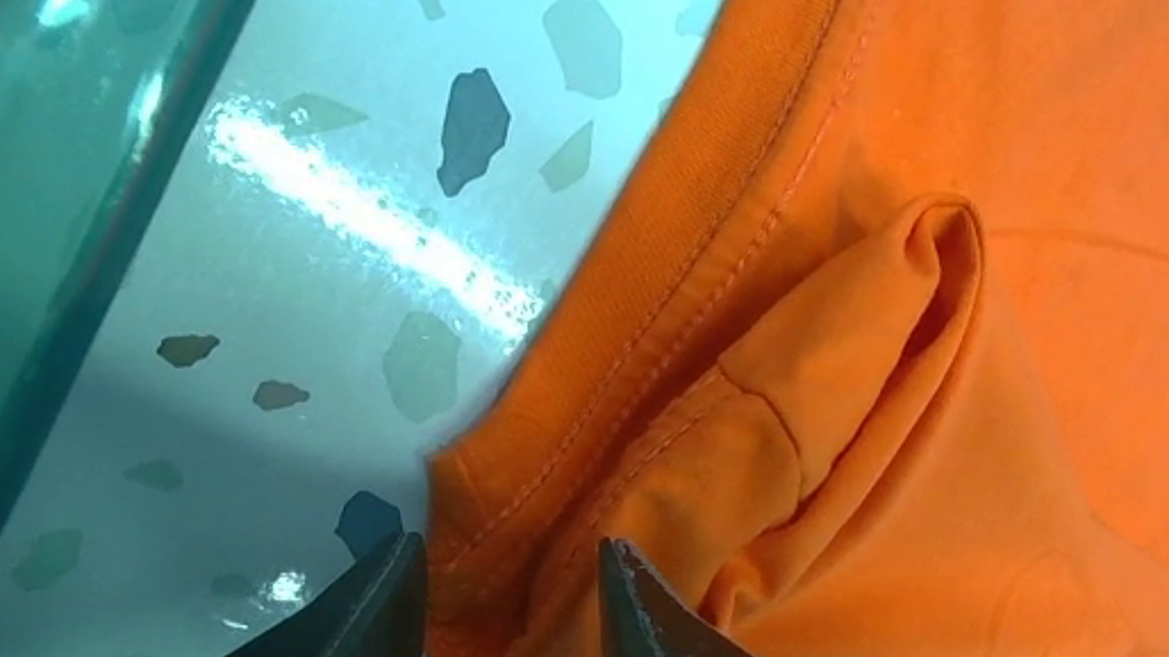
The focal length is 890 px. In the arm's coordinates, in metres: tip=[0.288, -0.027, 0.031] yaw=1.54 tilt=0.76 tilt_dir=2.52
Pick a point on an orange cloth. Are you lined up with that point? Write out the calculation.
Orange cloth: pixel (899, 360)
Spot straight below the gripper: (463, 516)
Error right in the picture ≈ 0.087 m
Error up in the picture ≈ 0.027 m
Picture right, in the arm's axes = (cos(yaw), sin(yaw)) = (cos(1.54), sin(1.54)) = (0.031, 1.000)
Picture up, in the arm's axes = (-sin(yaw), cos(yaw)) = (-1.000, 0.031)
Move = error right * picture right + error up * picture up = 0.087 * (0.031, 1.000) + 0.027 * (-1.000, 0.031) = (-0.024, 0.088) m
Target = tip + move = (0.288, -0.027) + (-0.024, 0.088) = (0.264, 0.061) m
Length of the move = sqrt((-0.024)^2 + 0.088^2) = 0.091 m
Lined up (within 0.02 m)? 0.091 >= 0.02, so no
